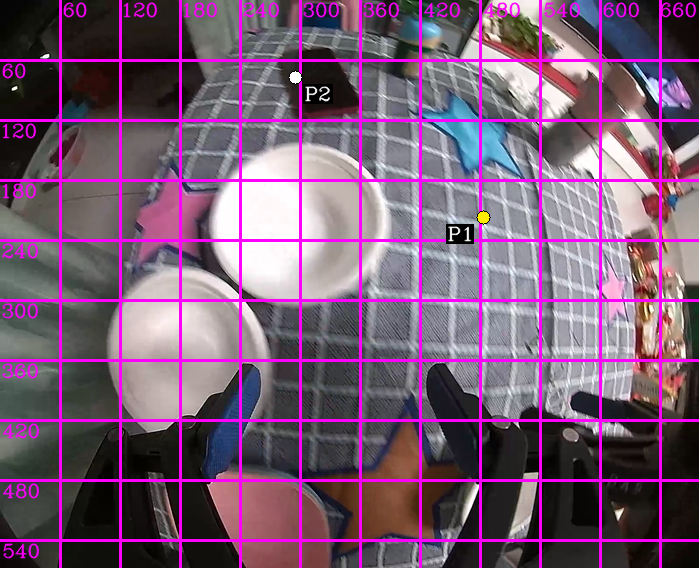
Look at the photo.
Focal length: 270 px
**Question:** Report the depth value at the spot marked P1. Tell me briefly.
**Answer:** It's 264 mm away.

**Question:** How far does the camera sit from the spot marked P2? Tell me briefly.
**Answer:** Estimated at 277 mm.

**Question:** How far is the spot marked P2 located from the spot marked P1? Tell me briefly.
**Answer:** Estimated: 310 mm.

